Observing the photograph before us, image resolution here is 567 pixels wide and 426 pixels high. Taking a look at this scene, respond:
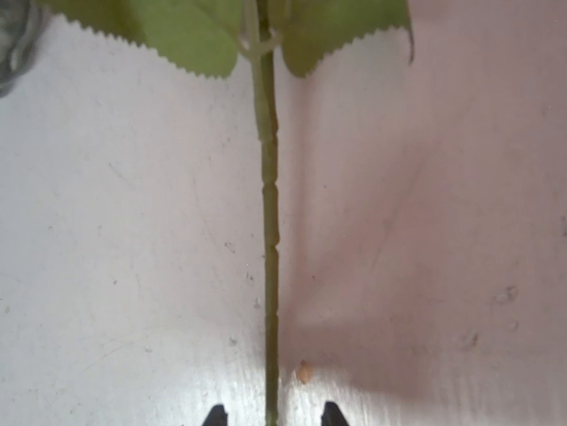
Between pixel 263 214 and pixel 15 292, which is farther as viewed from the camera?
pixel 15 292

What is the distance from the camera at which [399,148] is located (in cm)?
9.7

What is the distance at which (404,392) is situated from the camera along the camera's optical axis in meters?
0.10

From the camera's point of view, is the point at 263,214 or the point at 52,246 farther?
the point at 52,246

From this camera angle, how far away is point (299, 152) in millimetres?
104

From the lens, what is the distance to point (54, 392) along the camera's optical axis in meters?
0.14

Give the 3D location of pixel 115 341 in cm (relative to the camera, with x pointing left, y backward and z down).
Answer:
(6.7, -12.6, 4.8)

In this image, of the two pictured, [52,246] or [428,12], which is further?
[52,246]

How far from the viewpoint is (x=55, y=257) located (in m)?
0.13

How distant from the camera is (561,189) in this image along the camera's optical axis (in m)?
0.09

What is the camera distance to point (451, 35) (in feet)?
0.30

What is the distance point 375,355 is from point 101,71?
0.13m

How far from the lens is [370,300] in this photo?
0.10 m

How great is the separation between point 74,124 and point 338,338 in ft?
0.39

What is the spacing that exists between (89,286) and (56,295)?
0.02 metres

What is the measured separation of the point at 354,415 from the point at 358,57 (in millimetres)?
105

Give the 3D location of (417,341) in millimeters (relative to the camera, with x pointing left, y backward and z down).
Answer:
(-41, -100, 37)

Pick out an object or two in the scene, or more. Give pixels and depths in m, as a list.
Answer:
- long stem [270,221]: 0.107 m
